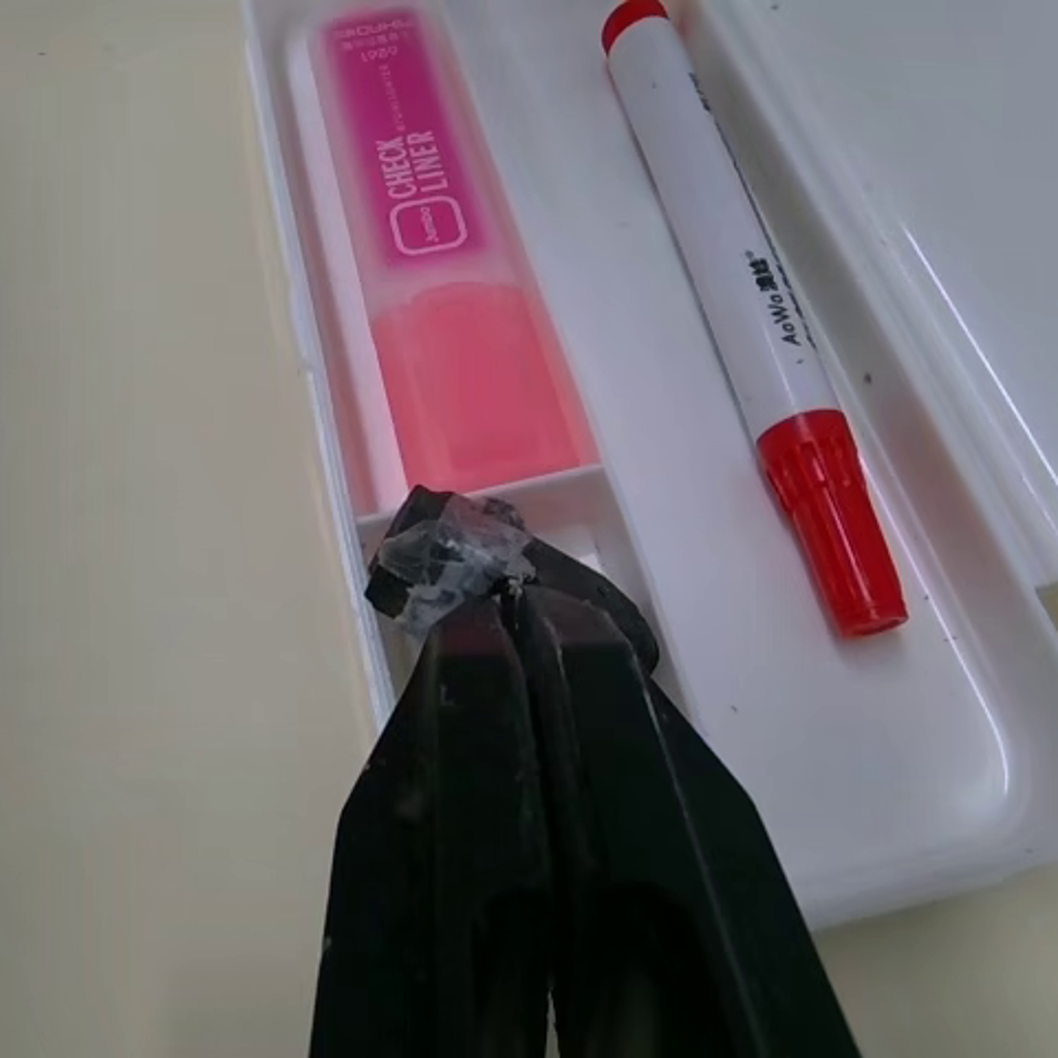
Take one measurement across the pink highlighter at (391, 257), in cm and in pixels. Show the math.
Physical size ≈ 3.3 cm
Endpoints: (326, 273), (512, 228)
Size in pixels = √((512 − 326)² + (273 − 228)²) = 191 px
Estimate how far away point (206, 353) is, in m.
0.15
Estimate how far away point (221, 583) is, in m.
0.14
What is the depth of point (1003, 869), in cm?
10.8
